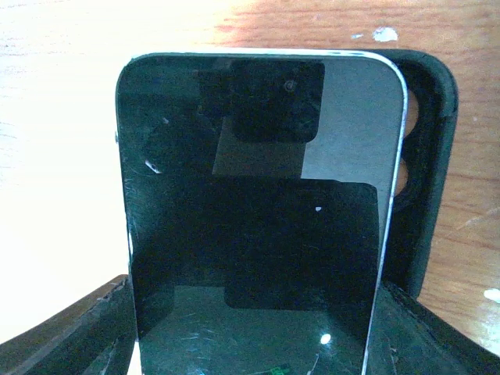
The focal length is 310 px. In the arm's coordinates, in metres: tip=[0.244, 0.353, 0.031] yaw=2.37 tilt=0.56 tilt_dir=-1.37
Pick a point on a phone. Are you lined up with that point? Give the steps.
Phone: at (258, 226)
Spot straight below the gripper: (254, 290)
Offset right in the picture ≈ 0.006 m
Offset up in the picture ≈ 0.024 m
Picture right, in the arm's axes = (cos(yaw), sin(yaw)) = (cos(2.37), sin(2.37)) = (-0.717, 0.697)
Picture up, in the arm's axes = (-sin(yaw), cos(yaw)) = (-0.697, -0.717)
Move = offset right × picture right + offset up × picture up = 0.006 × (-0.717, 0.697) + 0.024 × (-0.697, -0.717) = (-0.021, -0.013) m
Goal = tip + move = (0.244, 0.353) + (-0.021, -0.013) = (0.223, 0.340) m
Distance to move = √((-0.021)² + (-0.013)²) = 0.025 m
Lined up (within 0.02 m)? 0.025 ≥ 0.02, so no
